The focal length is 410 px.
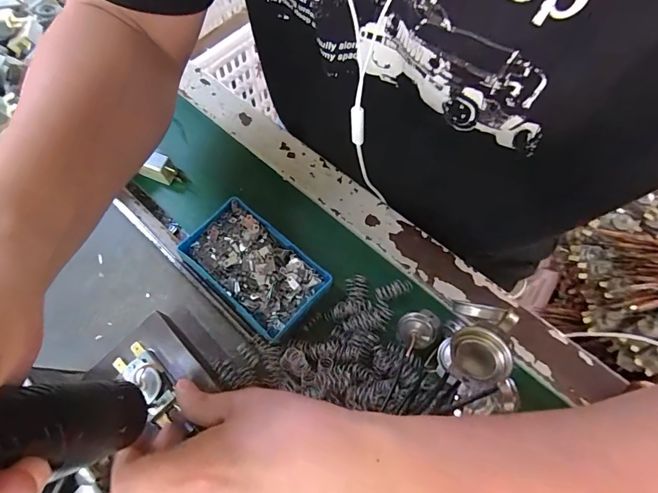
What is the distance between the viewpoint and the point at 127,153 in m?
0.230

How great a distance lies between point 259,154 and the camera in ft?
1.281

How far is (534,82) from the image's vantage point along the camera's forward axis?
22.5 centimetres

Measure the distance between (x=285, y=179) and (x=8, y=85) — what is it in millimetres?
283

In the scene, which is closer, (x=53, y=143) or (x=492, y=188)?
(x=53, y=143)

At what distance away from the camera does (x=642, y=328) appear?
572mm

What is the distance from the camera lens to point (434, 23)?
8.84 inches

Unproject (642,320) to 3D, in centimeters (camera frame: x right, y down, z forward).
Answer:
(38.2, 9.1, 57.3)

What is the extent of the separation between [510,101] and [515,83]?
0.010m

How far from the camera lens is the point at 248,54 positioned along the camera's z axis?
672mm

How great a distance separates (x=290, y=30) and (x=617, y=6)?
0.663 feet

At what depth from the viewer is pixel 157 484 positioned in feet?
0.616

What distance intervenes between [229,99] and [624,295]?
54.9cm

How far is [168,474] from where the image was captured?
187 millimetres

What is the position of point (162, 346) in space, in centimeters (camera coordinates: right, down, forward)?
(-11.6, 7.0, 27.2)

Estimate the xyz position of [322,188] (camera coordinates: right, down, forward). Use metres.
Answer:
(-0.008, -0.053, 0.377)

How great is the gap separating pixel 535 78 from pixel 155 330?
10.84 inches

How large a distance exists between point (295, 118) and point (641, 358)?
20.34 inches

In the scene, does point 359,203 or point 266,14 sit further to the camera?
point 359,203

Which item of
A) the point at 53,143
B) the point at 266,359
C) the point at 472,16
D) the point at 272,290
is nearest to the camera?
the point at 53,143

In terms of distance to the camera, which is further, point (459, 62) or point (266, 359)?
point (266, 359)

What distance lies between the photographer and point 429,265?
1.161 feet

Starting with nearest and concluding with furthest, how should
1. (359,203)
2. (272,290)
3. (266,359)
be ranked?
(266,359) < (272,290) < (359,203)
